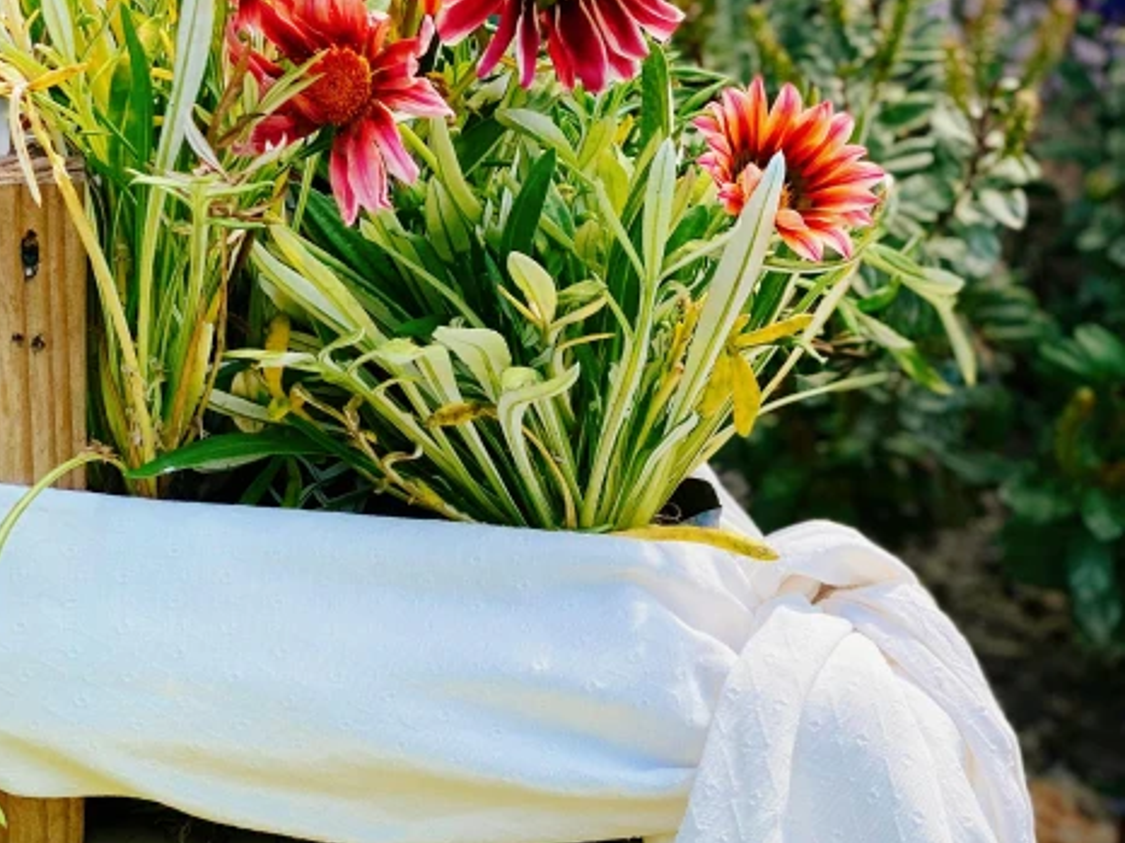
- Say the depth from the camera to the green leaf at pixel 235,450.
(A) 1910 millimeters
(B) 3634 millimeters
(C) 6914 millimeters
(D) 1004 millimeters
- D
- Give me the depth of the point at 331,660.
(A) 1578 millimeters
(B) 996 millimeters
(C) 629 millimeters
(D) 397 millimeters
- B
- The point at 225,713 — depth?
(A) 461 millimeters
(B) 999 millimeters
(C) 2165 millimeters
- B
